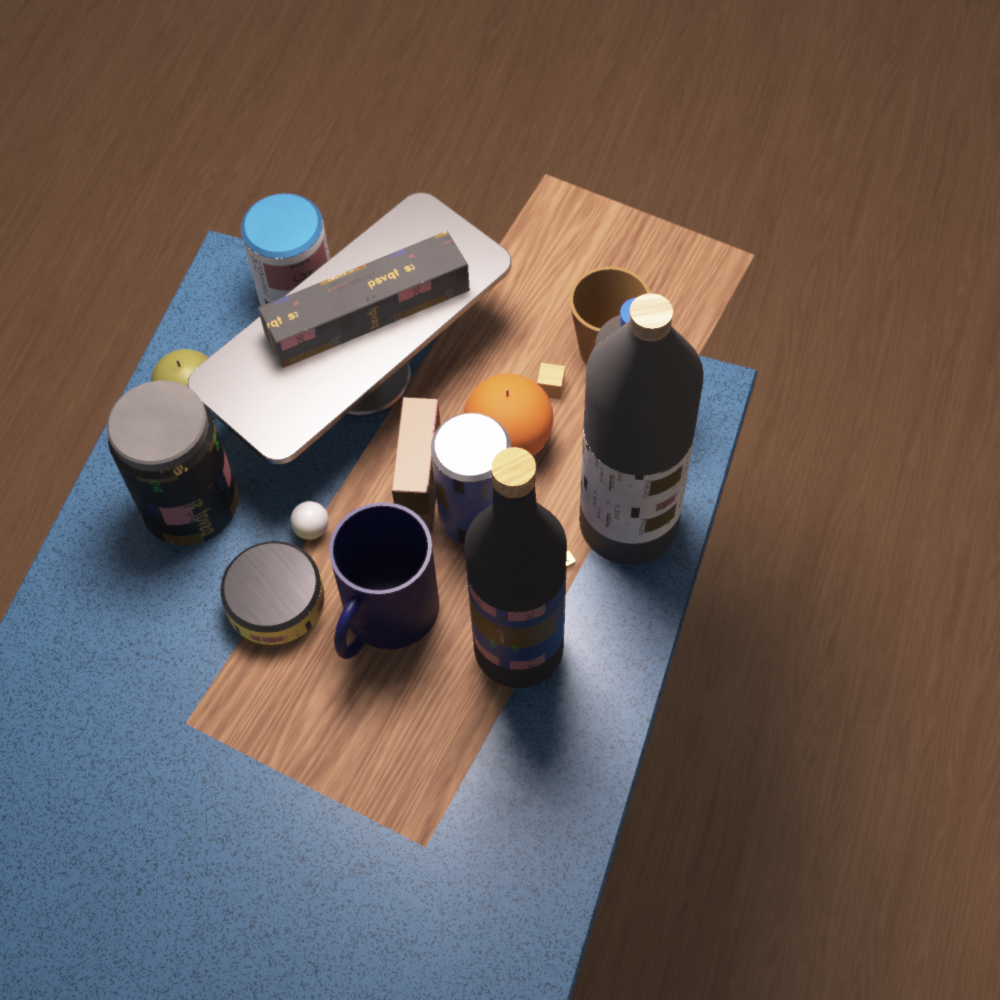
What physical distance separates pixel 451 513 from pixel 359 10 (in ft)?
5.89

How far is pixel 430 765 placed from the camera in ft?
4.09

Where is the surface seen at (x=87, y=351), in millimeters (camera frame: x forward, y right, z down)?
(2469, -664, -239)

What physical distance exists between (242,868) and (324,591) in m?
0.24

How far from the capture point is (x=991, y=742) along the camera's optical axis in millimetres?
2116

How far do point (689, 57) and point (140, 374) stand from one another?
1.62m

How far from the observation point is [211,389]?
51.86 inches

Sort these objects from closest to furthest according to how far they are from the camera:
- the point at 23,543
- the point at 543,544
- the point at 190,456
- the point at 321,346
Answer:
the point at 543,544 → the point at 190,456 → the point at 321,346 → the point at 23,543

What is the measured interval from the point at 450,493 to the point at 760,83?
1.70 metres

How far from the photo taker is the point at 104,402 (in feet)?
7.94

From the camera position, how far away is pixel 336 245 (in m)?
2.56

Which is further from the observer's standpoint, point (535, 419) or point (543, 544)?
point (535, 419)

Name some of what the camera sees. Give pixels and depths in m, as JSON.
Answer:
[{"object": "can", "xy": [272, 593], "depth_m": 1.286}, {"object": "mug", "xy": [383, 563], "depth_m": 1.329}]

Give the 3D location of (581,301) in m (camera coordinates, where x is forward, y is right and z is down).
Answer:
(1.400, 0.074, -0.181)

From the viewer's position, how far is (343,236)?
257.1cm

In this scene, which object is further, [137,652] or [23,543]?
[23,543]

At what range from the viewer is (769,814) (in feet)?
6.80

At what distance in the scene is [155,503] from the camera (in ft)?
4.20
